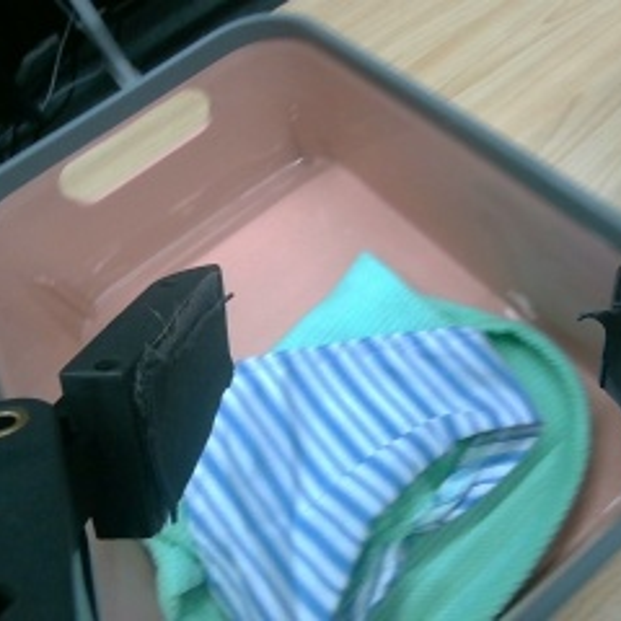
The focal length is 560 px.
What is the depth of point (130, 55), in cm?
167.1
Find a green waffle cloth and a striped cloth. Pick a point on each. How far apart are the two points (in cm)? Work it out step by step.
Green waffle cloth: at (472, 560), depth ~ 20.3 cm
Striped cloth: at (345, 412), depth ~ 21.9 cm
Offset in the image plane ~ 6.9 cm
Depth offset = 21.9 - 20.3 = 1.6 cm
Distance = sqrt(offset in the image plane**2 + depth offset**2) = sqrt(6.9**2 + 1.6**2) = 7.1 cm
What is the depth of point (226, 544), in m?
0.19
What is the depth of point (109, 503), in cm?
7.4
